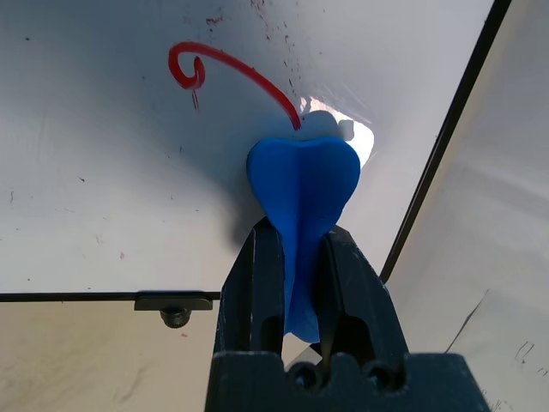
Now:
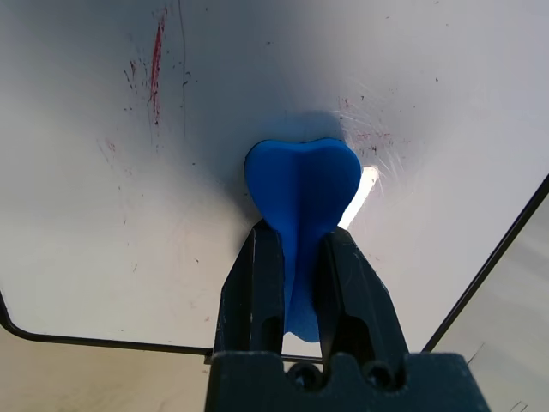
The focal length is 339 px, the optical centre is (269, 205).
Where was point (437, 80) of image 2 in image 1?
out of view
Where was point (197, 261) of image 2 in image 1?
[93, 170]
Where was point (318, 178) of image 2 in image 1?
moved
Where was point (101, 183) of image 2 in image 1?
out of view
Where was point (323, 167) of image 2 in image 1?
moved
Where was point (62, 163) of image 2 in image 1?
out of view
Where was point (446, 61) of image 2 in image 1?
out of view
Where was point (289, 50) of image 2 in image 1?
out of view
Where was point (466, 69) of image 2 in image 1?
out of view
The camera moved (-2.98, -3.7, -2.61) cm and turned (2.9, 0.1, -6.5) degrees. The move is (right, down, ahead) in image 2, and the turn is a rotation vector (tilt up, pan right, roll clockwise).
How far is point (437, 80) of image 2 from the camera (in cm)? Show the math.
In image 1: out of view, so can't triangulate
Depth by eye: about 10.7 cm
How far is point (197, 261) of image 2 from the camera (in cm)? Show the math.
In image 1: (93, 170)
Lens distortion: small
Without the rotation = (93, 170) rotated by (-2.9, -0.1, 6.5) degrees = (97, 168)
Disparity in x = 97 - 197 = -100 px
Pixels from centre = 97 - 269 = -172 px
Depth = (focal length * move right - pixels from centre * move ahead) / disparity = (339 * (-2.98) - (-172) * (-2.61)) / (-100) = (-1010.22 - 448.92) / (-100) = -1459.14 / (-100) = 14.6 cm
